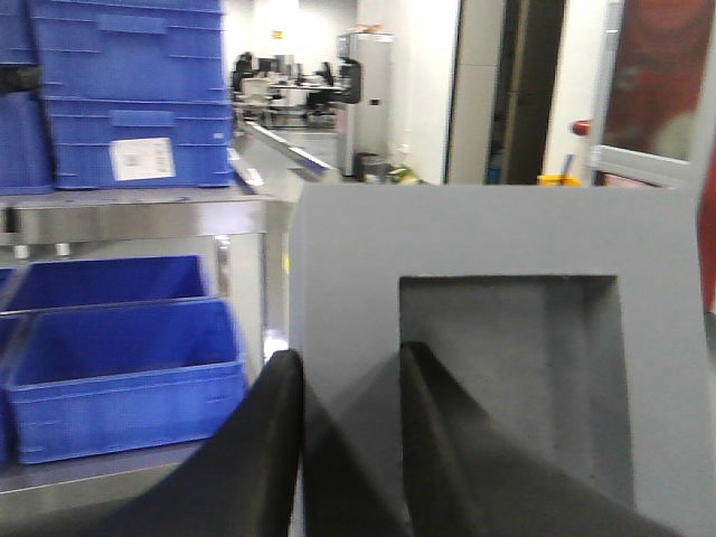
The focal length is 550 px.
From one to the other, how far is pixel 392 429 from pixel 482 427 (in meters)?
0.034

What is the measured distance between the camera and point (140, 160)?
3.283ft

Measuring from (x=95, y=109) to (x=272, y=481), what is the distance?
100.2cm

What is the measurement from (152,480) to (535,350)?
1.047 metres

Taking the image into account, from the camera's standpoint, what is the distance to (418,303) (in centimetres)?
12.5

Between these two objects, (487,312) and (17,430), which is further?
(17,430)

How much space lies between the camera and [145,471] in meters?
1.003

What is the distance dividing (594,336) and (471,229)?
0.129ft

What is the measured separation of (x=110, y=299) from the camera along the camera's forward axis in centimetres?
152.6

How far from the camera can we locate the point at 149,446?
1.070 m

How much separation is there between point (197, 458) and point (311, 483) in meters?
0.038

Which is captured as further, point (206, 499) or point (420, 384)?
point (420, 384)

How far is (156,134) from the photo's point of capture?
99.7 cm

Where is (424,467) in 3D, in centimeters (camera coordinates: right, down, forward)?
(1.3, 3.9, 9.8)

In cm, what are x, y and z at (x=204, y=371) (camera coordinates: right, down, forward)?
(-27.4, 24.1, 105.3)

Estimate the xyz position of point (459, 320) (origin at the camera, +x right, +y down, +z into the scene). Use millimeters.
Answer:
(25, 17, 126)

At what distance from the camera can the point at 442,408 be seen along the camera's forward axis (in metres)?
0.092

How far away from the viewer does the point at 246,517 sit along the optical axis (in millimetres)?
62

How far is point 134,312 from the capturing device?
1.288 metres

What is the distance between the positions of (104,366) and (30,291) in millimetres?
299

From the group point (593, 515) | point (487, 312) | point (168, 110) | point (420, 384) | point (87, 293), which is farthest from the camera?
point (87, 293)

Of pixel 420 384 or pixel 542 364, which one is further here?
pixel 542 364

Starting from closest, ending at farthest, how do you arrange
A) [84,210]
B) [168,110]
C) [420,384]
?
1. [420,384]
2. [84,210]
3. [168,110]
